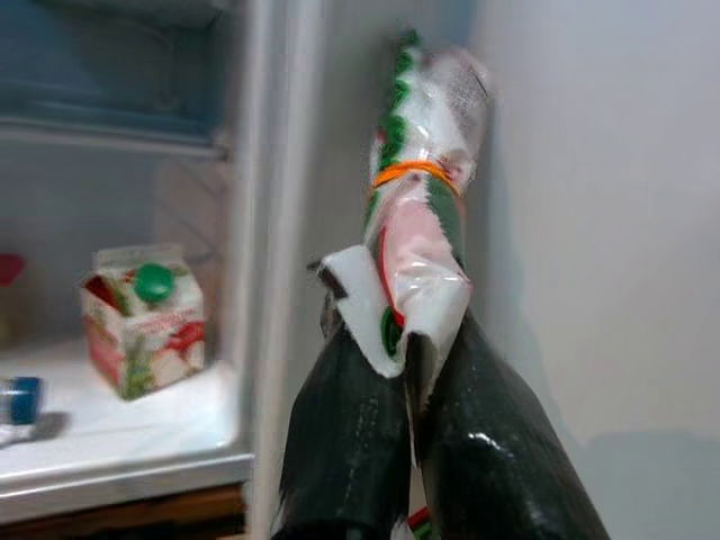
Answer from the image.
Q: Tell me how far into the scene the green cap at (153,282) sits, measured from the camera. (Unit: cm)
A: It's about 34.1 centimeters away.
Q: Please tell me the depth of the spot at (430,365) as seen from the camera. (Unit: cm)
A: It's about 6.4 centimeters away.
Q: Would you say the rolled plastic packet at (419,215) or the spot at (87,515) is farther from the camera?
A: I think the spot at (87,515).
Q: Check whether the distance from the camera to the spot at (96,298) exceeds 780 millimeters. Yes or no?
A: no
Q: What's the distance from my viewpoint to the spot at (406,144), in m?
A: It's 0.107 meters away.
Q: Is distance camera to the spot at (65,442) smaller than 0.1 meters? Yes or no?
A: no
